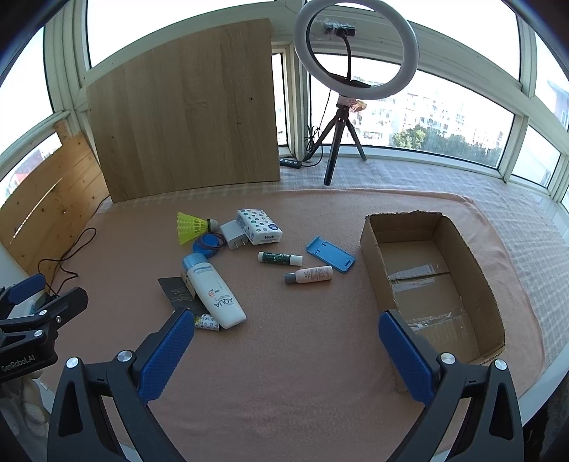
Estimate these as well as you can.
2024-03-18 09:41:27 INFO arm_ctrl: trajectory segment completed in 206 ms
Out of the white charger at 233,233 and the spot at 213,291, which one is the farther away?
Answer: the white charger
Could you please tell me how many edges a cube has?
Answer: Twelve edges
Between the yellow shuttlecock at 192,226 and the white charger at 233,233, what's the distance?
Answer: 82 millimeters
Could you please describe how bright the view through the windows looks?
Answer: The view through the windows is very bright and largely washed out.
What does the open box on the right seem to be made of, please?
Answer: Brown cardboard
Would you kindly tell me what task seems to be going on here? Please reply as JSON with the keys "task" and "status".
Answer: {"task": "possibly sorting or packing small items into the open box", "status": "box looks empty and the items are still on the table"}
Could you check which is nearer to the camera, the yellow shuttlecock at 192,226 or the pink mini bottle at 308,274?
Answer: the pink mini bottle
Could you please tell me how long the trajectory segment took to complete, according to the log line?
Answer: The trajectory segment took 206 ms to complete.
